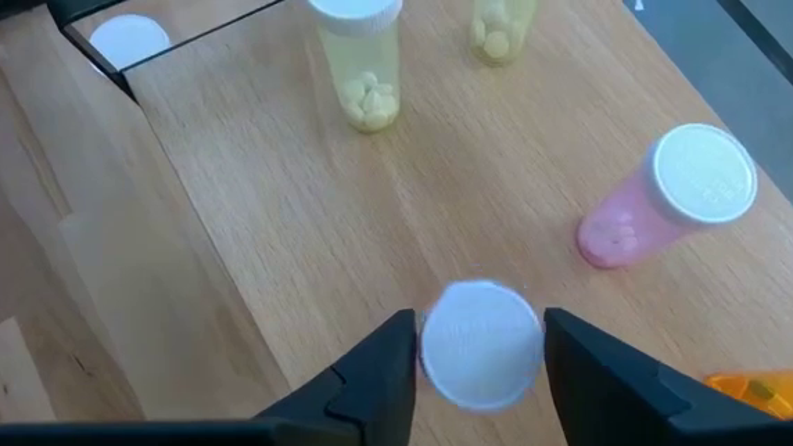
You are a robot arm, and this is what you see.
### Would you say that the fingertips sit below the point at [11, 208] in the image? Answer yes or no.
Yes

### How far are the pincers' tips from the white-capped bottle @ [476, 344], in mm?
12 mm

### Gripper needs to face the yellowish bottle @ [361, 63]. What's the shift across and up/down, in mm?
36 mm left; 61 mm up

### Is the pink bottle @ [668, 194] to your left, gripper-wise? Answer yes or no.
No

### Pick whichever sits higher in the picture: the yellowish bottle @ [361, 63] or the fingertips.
The yellowish bottle @ [361, 63]

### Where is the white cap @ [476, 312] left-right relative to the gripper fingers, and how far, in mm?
4 mm left

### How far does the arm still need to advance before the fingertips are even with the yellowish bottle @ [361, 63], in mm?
54 mm

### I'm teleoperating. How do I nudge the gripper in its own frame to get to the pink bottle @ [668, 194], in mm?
42 mm right; 31 mm up; 9 mm forward

